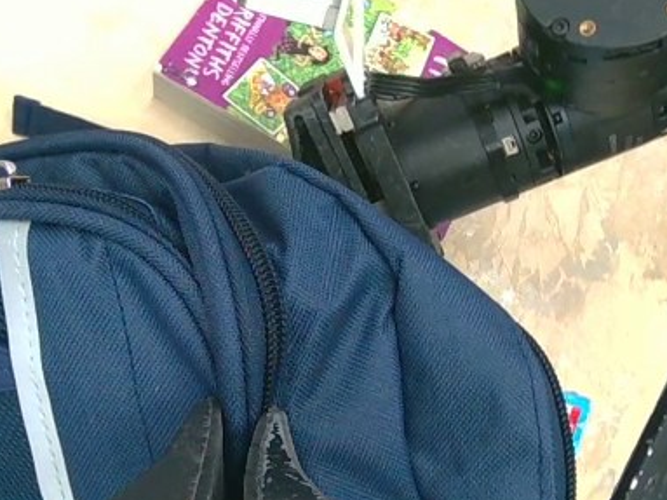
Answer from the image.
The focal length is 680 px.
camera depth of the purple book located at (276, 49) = 42.3 cm
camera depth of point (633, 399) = 45.4 cm
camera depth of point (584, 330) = 45.7 cm
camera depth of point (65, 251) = 14.5 cm
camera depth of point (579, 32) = 20.2 cm
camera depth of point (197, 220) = 14.8 cm
